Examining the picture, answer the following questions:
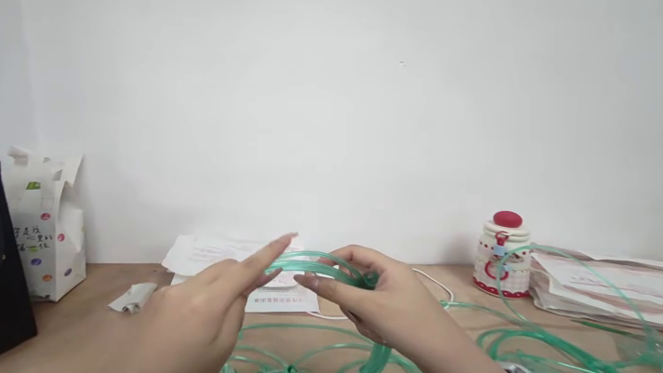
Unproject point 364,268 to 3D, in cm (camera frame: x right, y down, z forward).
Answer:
(2.1, 8.1, 25.4)

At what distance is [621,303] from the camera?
1.804ft

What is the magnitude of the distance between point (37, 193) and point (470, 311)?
29.50 inches

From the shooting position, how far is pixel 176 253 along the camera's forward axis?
0.502 metres

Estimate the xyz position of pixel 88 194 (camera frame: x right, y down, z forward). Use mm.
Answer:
(-496, 25, 528)

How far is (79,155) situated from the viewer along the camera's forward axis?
0.491m

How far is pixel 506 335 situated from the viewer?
0.507 metres

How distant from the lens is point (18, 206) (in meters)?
0.408

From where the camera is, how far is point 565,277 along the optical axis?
57.5cm

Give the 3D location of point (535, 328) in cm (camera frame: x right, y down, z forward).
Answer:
(27.9, 25.7, 53.1)

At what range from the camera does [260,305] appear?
49.6 centimetres

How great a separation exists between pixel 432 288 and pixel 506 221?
20.4 cm

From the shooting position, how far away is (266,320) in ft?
1.569

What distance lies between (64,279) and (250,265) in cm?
49.4

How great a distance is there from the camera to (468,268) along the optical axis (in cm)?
71.6
